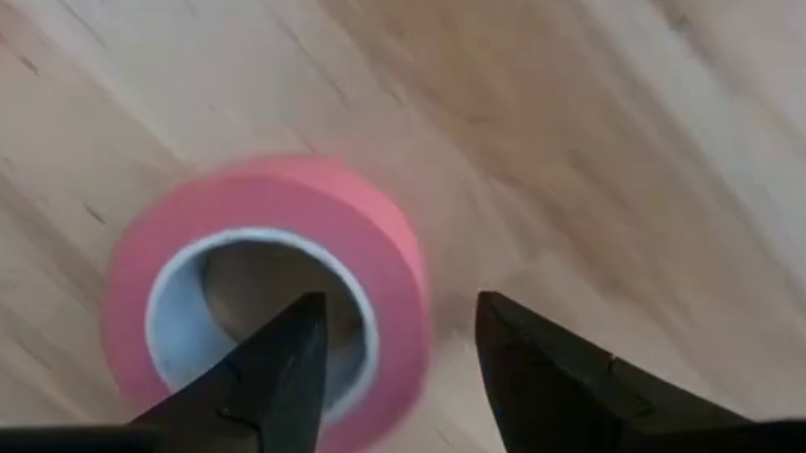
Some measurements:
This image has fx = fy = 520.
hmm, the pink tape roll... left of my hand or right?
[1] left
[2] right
[1]

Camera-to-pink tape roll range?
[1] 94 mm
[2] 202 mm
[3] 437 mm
[1]

